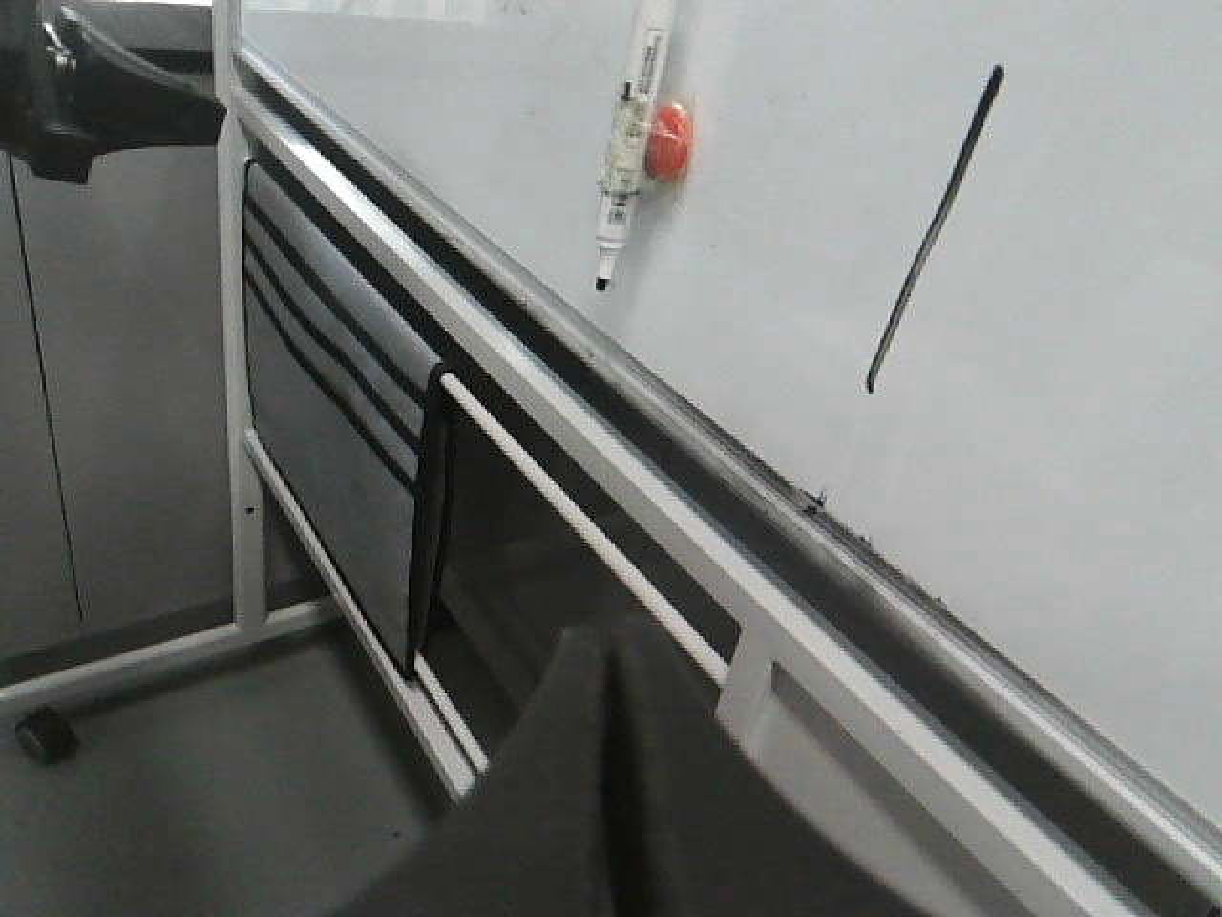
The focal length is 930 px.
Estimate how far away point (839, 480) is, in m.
0.341
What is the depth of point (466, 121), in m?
0.521
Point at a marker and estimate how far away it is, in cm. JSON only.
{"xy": [642, 77], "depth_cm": 35.5}
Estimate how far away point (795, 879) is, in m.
0.064
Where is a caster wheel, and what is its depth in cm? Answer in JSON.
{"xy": [48, 740], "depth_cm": 112.1}
